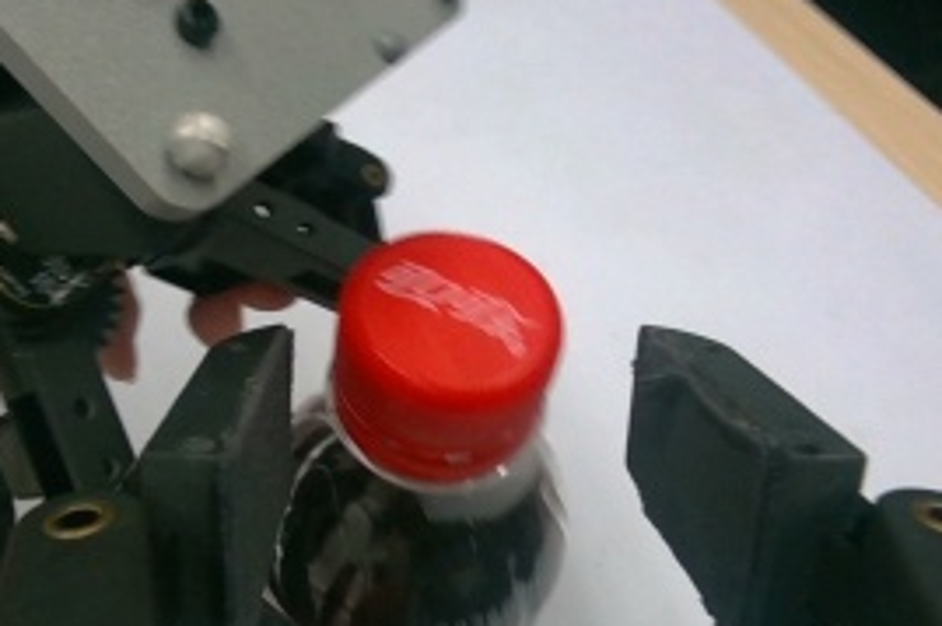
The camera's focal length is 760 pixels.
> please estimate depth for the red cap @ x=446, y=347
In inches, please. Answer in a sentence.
The depth of the red cap @ x=446, y=347 is 3.3 in.
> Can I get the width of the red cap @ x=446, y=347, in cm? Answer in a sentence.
The red cap @ x=446, y=347 measures 2.4 cm across.
